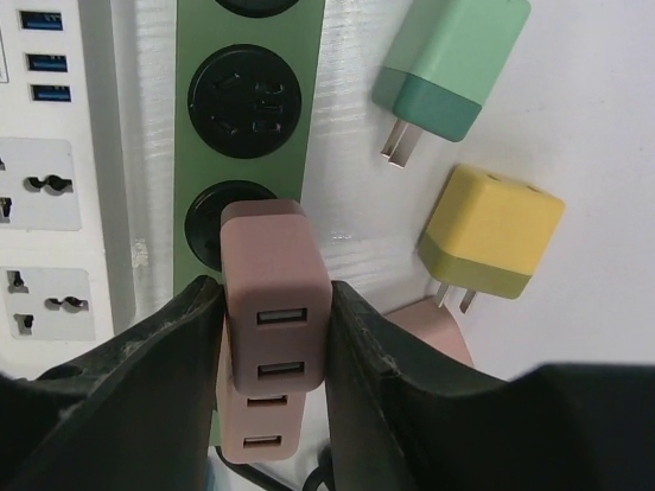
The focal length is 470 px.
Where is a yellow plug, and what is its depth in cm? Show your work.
Pixel: (491, 225)
Endpoints: (463, 286), (514, 179)
Size in the image = sqrt((514 - 463)^2 + (286 - 179)^2) = 119 px
Physical size ≈ 4.6 cm
Distance from the camera = focal length * physical size / size in the image = 470 * 4.6 / 119 = 18.2 cm
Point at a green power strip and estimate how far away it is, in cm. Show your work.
Pixel: (209, 27)
Endpoints: (175, 115), (309, 118)
Size in the image = sqrt((309 - 175)^2 + (118 - 115)^2) = 134 px
Physical size ≈ 4.4 cm
Distance from the camera = focal length * physical size / size in the image = 470 * 4.4 / 134 = 15.4 cm
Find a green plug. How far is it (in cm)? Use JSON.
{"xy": [463, 26], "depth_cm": 13.5}
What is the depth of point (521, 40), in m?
0.174
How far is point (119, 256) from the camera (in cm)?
18.7
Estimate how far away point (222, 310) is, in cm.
13.2
